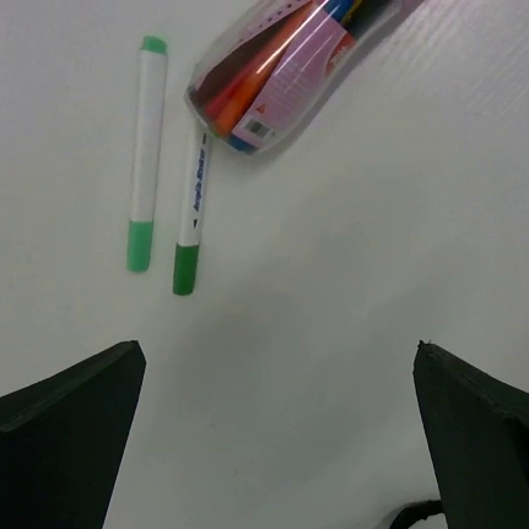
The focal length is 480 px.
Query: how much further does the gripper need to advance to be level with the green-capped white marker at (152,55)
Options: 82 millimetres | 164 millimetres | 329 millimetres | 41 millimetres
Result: 164 millimetres
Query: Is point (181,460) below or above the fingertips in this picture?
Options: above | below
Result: below
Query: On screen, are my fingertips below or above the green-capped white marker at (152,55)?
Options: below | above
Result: below
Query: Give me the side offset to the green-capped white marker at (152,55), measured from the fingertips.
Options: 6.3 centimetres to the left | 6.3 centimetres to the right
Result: 6.3 centimetres to the left
